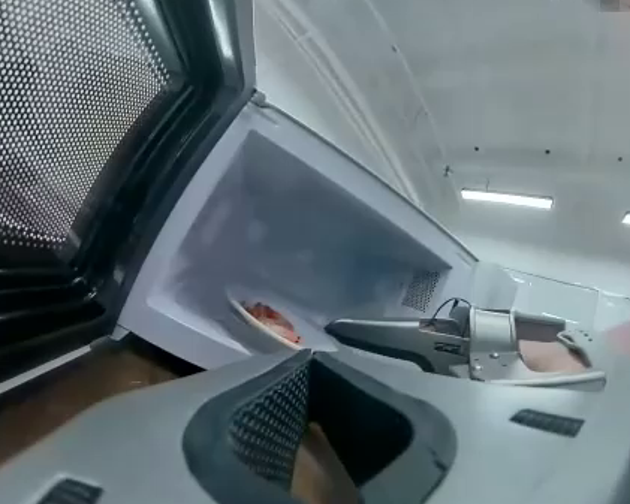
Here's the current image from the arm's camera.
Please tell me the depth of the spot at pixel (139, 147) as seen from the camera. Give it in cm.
10.3 cm
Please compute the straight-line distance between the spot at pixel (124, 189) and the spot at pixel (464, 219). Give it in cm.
459.8 cm
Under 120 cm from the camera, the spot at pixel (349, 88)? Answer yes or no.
no
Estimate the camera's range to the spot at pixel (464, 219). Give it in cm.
367.3 cm
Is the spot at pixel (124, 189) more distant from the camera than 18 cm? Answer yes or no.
no
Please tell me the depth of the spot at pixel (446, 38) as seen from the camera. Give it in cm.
158.5 cm
